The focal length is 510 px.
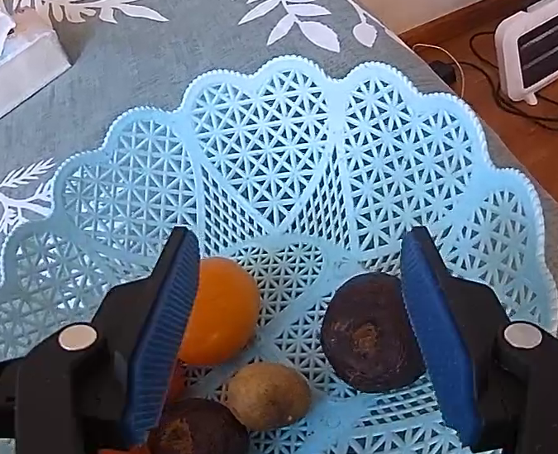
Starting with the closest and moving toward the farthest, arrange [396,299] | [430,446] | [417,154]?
[430,446], [396,299], [417,154]

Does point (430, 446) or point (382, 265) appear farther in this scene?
point (382, 265)

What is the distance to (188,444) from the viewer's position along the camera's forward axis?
161 mm

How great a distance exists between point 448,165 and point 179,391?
13.3cm

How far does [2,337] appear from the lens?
0.625 ft

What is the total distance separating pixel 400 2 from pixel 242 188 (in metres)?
1.286

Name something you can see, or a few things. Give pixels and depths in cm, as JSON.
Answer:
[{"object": "small heater", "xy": [540, 42], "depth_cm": 108.8}, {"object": "small brown kiwi", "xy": [267, 394], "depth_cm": 16.6}, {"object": "light blue lattice basket", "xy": [301, 134], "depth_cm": 22.1}, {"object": "tissue pack", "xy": [11, 62], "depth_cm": 37.1}]

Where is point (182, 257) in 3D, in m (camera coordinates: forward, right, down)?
(0.111, -0.021, 0.007)

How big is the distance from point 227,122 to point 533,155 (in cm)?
107.6

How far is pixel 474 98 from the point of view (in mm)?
1266

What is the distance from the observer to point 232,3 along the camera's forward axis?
384 millimetres

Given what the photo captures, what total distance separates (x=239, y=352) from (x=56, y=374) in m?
0.132

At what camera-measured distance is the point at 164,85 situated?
13.48 inches

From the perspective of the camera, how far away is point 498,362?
76 millimetres

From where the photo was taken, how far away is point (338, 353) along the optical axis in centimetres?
16.9

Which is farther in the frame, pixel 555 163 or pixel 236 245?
pixel 555 163

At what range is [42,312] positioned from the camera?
20.8 cm

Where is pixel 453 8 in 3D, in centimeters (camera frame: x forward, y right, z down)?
(137.3, 53.4, -64.4)
